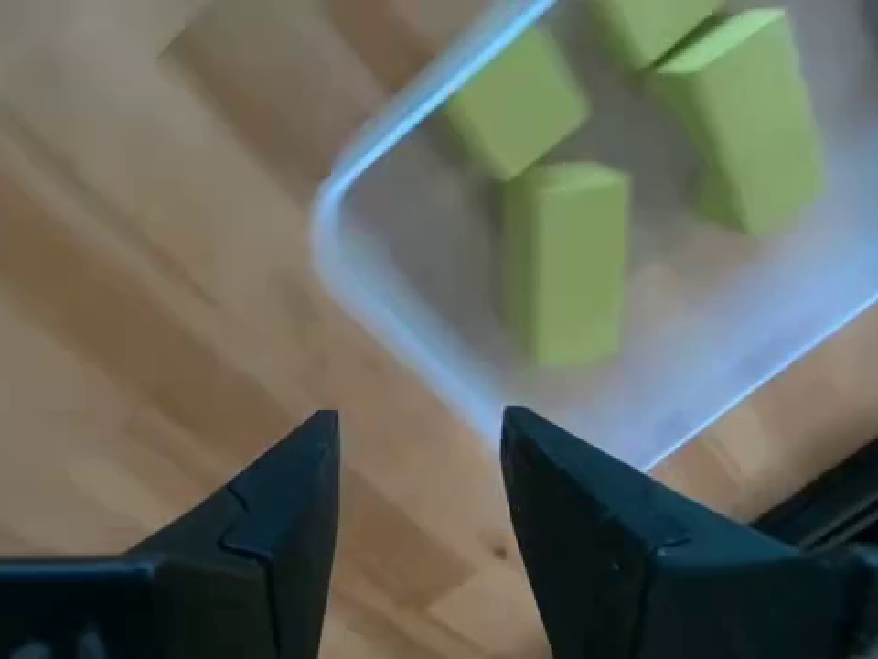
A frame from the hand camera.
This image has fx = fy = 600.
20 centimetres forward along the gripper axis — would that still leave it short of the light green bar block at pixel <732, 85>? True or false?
False.
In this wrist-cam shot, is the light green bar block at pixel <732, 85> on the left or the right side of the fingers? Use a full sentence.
To grasp the light green bar block at pixel <732, 85>, the jaws have to slide right.
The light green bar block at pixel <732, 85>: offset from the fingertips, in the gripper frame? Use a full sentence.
Measured from the fingertips in gripper coordinates, the light green bar block at pixel <732, 85> lies 9.3 centimetres right, 6.3 centimetres up and 8.9 centimetres forward.
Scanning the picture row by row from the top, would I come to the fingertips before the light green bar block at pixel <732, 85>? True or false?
False.
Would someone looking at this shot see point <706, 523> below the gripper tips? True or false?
True.
